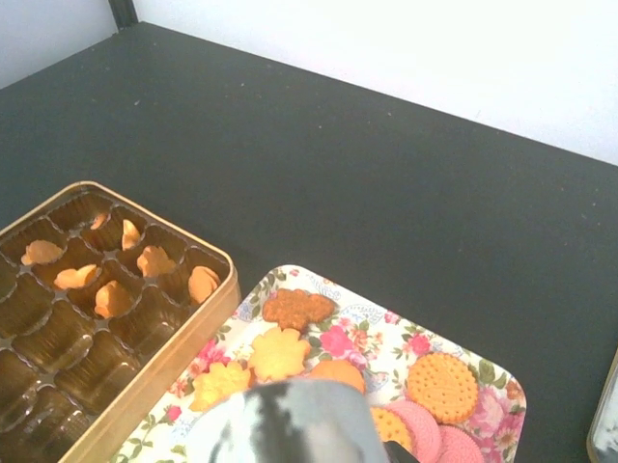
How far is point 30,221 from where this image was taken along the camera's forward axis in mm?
340

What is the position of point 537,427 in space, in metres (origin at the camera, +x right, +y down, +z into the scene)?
(0.157, 0.135, 0.283)

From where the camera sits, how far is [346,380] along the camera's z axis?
0.283 meters

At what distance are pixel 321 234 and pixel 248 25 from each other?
1.352 ft

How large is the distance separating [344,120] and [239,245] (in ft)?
0.764

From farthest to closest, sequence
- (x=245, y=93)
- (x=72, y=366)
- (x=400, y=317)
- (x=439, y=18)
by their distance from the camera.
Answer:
(x=245, y=93) → (x=439, y=18) → (x=400, y=317) → (x=72, y=366)

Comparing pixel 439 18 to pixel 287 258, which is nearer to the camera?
pixel 287 258

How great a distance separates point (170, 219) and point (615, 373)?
1.293 feet

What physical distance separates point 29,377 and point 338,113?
1.395ft

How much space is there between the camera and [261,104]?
1.799 ft

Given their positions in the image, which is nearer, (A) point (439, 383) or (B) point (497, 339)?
(A) point (439, 383)

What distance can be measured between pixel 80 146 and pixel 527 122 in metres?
0.537

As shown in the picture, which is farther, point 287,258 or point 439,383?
point 287,258

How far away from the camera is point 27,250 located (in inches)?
13.12

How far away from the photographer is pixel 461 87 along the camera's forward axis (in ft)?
1.717

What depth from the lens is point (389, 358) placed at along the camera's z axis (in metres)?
0.312

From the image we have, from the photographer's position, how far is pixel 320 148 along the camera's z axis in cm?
48.8

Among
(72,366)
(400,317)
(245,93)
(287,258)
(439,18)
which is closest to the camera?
(72,366)

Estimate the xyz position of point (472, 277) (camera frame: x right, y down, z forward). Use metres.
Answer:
(0.144, 0.040, 0.367)

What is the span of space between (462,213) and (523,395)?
18.9cm

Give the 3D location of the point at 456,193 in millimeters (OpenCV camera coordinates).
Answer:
(155, -40, 438)

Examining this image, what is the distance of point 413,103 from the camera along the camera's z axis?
1.819 feet

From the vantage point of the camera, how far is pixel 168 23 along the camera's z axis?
0.726 meters
